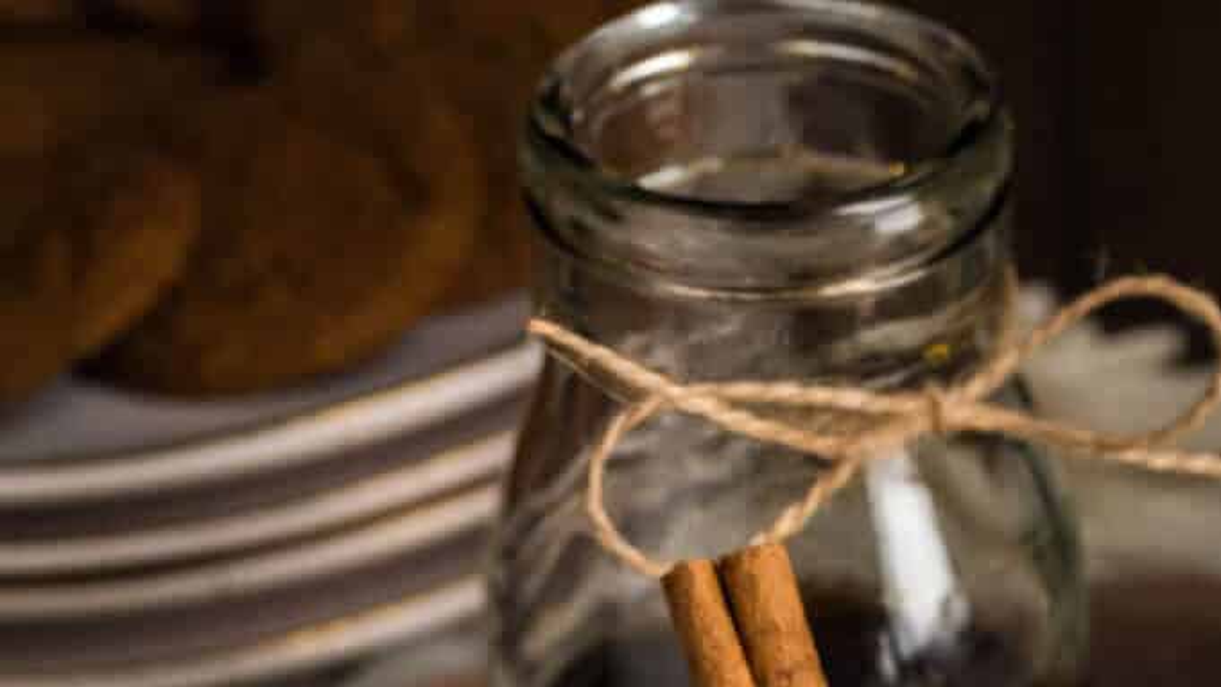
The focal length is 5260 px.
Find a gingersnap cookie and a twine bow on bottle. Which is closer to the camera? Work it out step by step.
Gingersnap cookie: at (311, 230), depth ≈ 72.5 cm
Twine bow on bottle: at (924, 411), depth ≈ 49.0 cm
Compare the depths: 49.0 < 72.5
Answer: twine bow on bottle
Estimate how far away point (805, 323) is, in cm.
54.8
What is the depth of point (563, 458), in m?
0.578
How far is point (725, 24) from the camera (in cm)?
56.3
